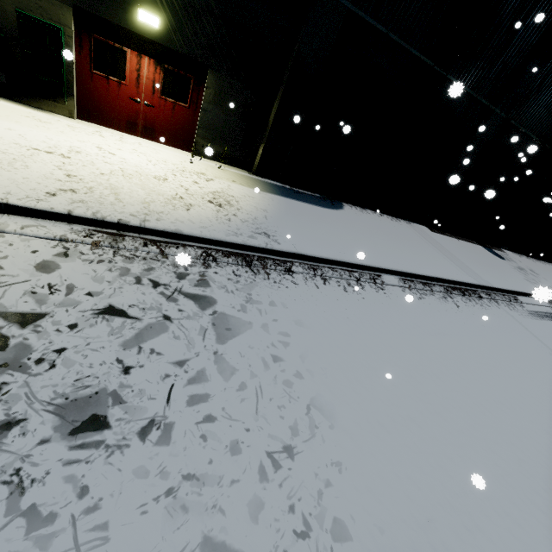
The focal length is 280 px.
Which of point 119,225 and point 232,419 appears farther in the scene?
point 119,225

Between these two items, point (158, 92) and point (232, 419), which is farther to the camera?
point (158, 92)

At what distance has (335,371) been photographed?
167 inches

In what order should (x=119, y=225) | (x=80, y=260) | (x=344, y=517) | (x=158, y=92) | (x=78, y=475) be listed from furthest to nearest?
(x=158, y=92) → (x=119, y=225) → (x=80, y=260) → (x=344, y=517) → (x=78, y=475)

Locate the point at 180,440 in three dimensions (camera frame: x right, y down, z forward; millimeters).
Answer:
(-954, 1644, 2762)

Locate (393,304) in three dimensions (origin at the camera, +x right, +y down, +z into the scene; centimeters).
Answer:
(285, 68, 668)

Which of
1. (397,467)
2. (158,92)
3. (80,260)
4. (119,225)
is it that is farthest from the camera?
(158,92)

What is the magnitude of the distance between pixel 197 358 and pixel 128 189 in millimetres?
3991

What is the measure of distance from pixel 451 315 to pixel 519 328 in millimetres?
3117

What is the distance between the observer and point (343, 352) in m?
4.66

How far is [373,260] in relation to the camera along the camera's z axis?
749 centimetres

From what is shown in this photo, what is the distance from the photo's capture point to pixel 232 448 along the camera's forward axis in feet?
9.48

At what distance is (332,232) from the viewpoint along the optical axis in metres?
8.03

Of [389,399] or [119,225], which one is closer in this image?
[389,399]

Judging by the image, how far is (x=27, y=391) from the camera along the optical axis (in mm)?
2596

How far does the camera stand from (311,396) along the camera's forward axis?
3734 millimetres

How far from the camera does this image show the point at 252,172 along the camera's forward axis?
9422mm

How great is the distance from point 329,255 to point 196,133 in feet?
18.1

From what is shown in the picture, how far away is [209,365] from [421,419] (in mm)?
3275

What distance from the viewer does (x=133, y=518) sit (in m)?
2.21

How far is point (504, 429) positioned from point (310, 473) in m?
3.94

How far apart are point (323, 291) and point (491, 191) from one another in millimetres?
3694

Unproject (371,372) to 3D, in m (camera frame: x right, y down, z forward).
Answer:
(1.57, 1.58, 4.54)
